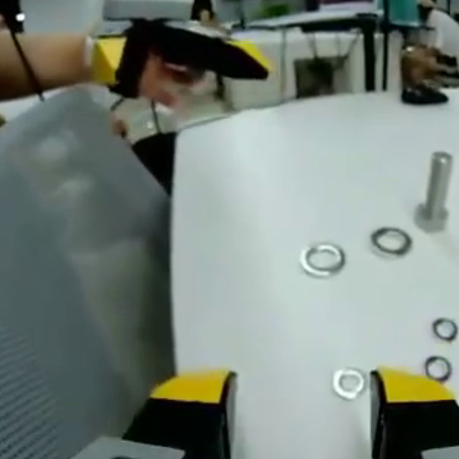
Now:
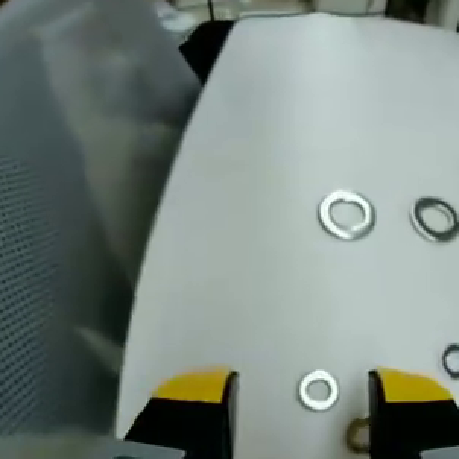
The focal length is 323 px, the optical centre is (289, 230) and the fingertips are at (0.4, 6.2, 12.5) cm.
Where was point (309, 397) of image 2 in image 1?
[342, 389]
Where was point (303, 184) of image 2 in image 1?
[277, 247]
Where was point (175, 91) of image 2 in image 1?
[148, 204]
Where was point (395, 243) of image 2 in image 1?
[364, 268]
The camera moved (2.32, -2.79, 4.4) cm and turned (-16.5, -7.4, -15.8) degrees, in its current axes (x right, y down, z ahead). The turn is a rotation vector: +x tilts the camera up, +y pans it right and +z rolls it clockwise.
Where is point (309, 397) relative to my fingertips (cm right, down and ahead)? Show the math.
Match in image 1: (342, 389)
Lens distortion: large, but it has little effect on this depth
Without the rotation = (342, 389) rotated by (16.5, 7.4, 15.8) degrees = (348, 301)
Shift in y = 301 - 397 = -96 px
Pixels from centre = 301 - 230 = 71 px
Depth = (focal length * move down - pixels from centre * move ahead) / shift = (323 * (-2.79) - 71 * 4.4) / (-96) = (-901.17 - 312.4) / (-96) = -1213.57 / (-96) = 12.6 cm
Right of the camera ≈ 0.8 cm
Down from the camera ≈ 7.2 cm
Offset = (right, down, depth) - fingertips = (0.8, 7.2, 12.6) - (0.4, 6.2, 12.5) = (0.4, 1.0, 0.1) cm
Between the fingers? yes
